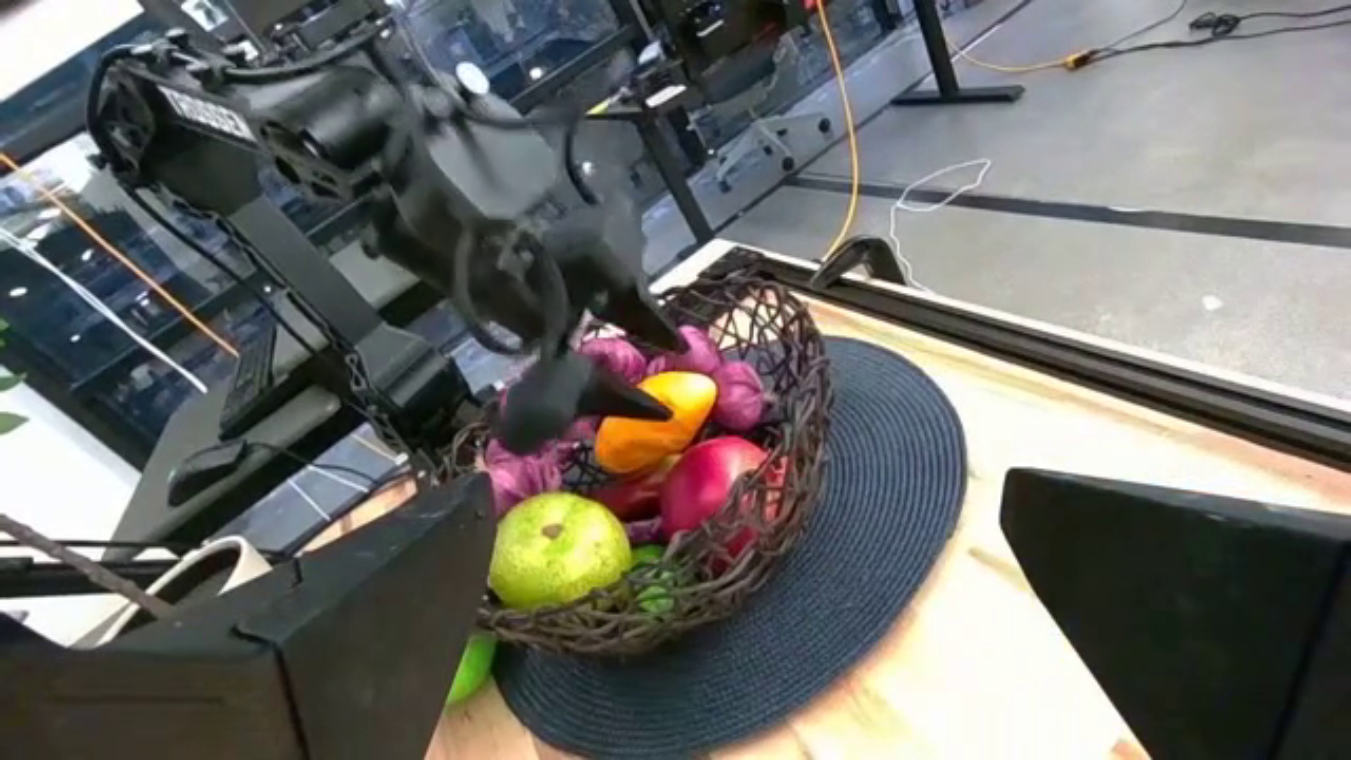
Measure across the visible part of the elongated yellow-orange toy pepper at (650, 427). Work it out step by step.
Physical span ≈ 9.4 cm
Opposite edges: (608, 470), (702, 376)
Apparent span = √((702 − 608)² + (470 − 376)²) = 133 px
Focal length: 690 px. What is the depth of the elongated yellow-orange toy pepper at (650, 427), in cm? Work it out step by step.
Depth = focal length × physical span ÷ apparent span = 690 × 9.4 ÷ 133 = 48.8 cm
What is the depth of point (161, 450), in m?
1.150
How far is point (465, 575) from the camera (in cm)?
9.3
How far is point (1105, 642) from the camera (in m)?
0.086
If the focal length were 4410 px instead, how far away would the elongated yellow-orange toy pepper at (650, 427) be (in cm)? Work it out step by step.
Depth = focal length × physical span ÷ apparent span = 4410 × 9.4 ÷ 133 = 311.7 cm
